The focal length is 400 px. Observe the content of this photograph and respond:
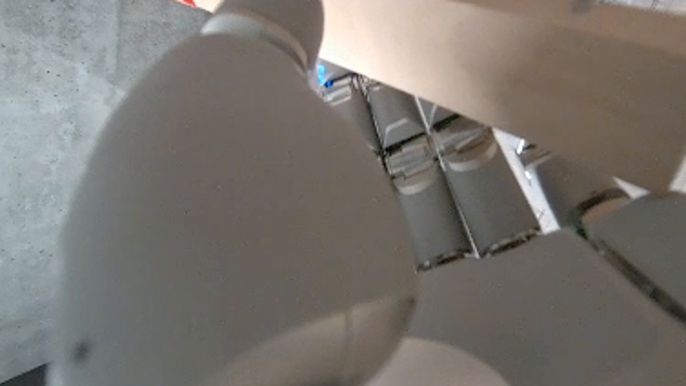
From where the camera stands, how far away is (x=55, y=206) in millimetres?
1028

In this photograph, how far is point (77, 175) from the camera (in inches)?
40.39

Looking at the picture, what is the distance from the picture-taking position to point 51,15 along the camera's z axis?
820 millimetres

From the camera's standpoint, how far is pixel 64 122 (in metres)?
0.941

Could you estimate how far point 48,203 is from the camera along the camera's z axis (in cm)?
101.2

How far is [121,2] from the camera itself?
88.6cm

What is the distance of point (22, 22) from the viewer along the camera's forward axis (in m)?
0.795

